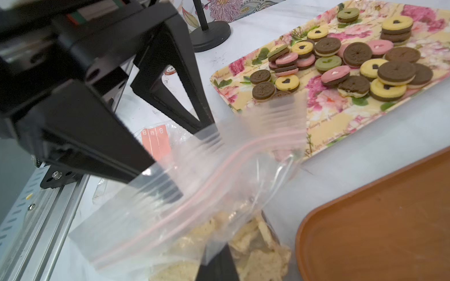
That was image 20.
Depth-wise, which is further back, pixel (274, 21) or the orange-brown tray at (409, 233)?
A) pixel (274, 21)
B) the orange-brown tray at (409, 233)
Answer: A
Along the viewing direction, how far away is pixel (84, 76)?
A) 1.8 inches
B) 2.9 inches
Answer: B
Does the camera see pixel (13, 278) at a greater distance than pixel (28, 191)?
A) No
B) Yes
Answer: A
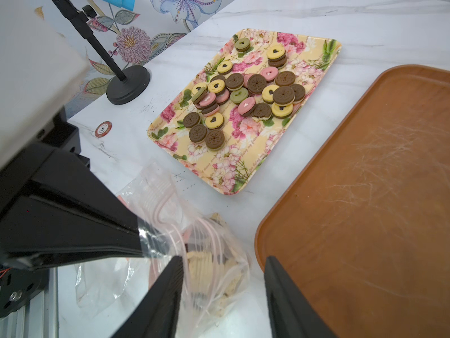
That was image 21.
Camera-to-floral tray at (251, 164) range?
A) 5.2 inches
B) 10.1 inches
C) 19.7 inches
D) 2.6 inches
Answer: B
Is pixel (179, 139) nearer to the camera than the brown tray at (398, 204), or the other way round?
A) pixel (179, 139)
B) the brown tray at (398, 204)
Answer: B
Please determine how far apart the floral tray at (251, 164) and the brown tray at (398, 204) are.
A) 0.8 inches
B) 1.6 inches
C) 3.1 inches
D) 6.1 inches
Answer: D
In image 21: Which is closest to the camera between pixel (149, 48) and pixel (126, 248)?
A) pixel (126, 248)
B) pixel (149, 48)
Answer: A
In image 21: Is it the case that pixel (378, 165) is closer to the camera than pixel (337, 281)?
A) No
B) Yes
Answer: A
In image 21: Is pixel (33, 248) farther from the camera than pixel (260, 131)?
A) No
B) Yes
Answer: A
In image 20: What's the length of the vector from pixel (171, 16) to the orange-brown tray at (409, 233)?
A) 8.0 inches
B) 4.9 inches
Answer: A
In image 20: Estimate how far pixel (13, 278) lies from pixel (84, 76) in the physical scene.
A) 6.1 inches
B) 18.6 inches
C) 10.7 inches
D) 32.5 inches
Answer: C
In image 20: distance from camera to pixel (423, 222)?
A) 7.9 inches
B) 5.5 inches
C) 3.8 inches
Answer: B
